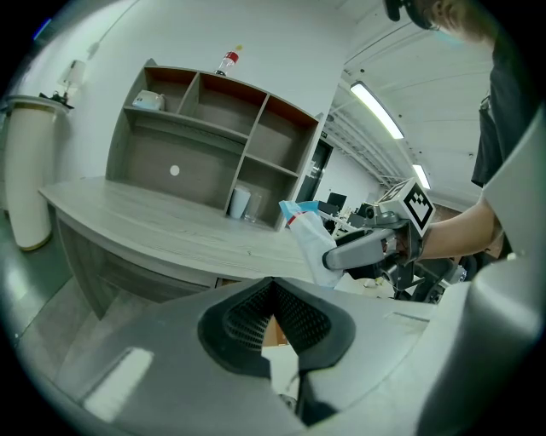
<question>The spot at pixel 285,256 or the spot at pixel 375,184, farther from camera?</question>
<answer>spot at pixel 375,184</answer>
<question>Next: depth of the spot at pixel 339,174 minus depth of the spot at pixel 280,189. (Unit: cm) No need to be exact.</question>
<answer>303</answer>
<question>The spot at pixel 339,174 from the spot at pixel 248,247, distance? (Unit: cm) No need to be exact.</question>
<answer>419</answer>
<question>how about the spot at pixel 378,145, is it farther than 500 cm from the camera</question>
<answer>no</answer>
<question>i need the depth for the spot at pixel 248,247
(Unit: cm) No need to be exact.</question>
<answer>38</answer>
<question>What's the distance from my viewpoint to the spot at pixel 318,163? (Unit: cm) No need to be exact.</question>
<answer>352</answer>
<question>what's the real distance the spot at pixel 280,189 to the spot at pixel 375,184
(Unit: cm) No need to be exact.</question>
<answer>537</answer>
